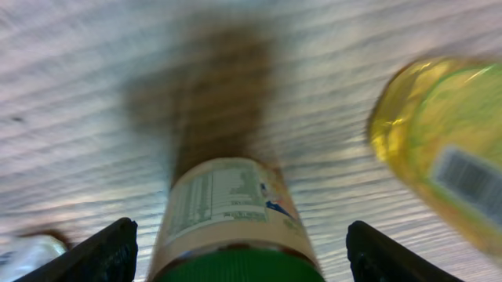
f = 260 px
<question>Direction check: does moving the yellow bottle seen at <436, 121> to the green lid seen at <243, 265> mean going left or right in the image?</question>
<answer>left</answer>
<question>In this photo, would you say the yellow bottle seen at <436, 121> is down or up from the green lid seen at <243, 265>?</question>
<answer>up</answer>
